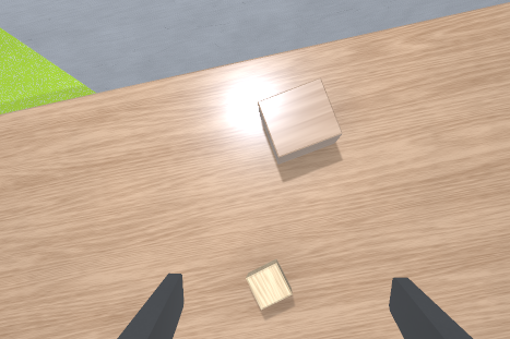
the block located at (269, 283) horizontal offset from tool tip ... left 0.4 cm
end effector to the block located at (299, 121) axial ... 15.7 cm
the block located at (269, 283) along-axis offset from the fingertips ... 12.4 cm
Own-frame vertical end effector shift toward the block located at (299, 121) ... up
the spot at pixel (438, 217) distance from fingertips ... 21.8 cm
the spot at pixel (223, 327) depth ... 30.5 cm
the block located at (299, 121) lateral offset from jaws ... right 1.9 cm
